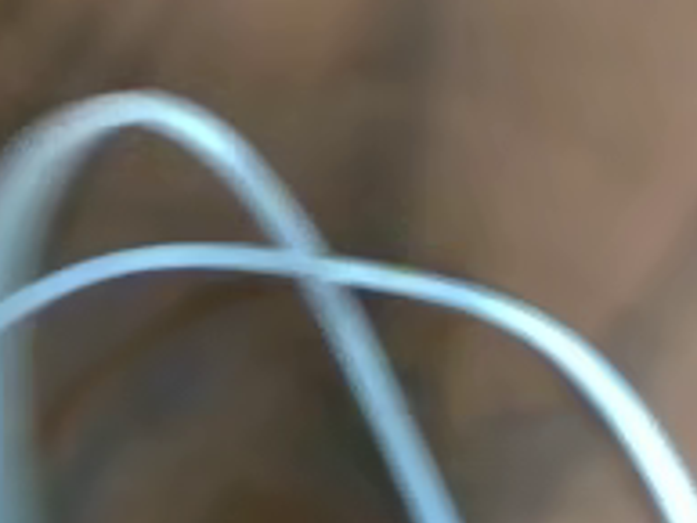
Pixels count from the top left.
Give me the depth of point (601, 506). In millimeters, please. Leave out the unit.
156
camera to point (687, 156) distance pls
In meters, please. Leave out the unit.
0.163
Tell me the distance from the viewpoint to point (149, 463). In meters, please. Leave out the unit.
0.155
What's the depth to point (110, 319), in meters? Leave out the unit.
0.157
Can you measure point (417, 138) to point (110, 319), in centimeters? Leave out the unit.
4.8
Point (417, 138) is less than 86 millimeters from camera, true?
No
